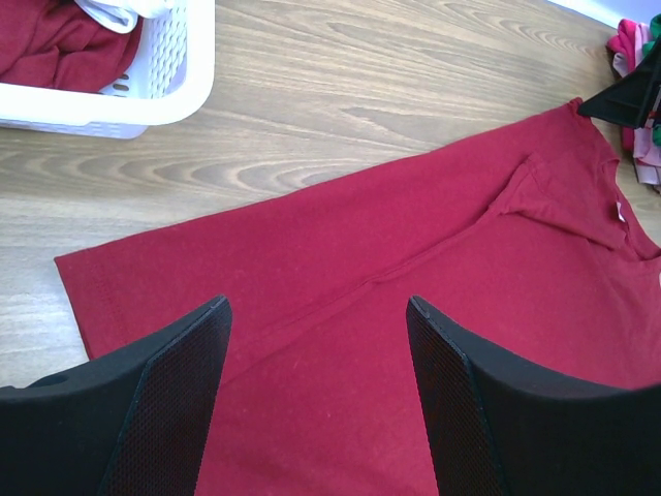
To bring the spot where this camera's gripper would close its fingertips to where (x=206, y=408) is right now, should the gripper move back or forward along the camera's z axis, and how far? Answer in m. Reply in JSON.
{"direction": "back", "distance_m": 0.029}

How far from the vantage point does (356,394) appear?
33.4cm

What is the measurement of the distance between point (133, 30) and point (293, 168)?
155 mm

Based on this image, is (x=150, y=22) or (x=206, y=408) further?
(x=150, y=22)

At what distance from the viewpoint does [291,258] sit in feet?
1.10

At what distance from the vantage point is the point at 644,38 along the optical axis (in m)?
0.57

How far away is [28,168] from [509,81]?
51.6 cm

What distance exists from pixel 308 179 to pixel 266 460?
22.8 cm

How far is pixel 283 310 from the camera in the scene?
0.32 m

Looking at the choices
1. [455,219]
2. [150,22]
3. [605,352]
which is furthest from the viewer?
[605,352]

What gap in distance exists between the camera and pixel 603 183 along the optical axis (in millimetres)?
533

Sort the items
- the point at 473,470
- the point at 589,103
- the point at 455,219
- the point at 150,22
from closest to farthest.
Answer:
the point at 473,470 → the point at 150,22 → the point at 455,219 → the point at 589,103

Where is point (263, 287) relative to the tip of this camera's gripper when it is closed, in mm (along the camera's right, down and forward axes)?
(-48, 9, 170)

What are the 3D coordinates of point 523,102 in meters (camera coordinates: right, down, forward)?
(0.241, -0.190, 0.508)

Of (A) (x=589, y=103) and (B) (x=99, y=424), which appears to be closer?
(B) (x=99, y=424)

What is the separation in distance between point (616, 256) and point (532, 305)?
17.3 centimetres

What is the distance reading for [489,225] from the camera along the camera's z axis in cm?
43.4

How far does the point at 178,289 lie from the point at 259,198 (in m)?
0.10

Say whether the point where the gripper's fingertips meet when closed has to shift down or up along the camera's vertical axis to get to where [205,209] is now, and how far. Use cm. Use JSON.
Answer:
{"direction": "up", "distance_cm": 5.3}

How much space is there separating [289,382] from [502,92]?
42.5 cm

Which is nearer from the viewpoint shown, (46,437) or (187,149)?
(46,437)

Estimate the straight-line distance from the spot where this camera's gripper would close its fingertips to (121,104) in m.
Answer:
0.15

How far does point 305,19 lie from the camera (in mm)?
394

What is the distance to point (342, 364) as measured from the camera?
33.4 centimetres

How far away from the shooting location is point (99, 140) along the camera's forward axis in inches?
11.57

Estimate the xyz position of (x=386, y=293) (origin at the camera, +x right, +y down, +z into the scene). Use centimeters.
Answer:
(4.8, 3.7, 36.5)

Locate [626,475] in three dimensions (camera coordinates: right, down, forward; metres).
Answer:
(0.031, 0.024, 0.043)
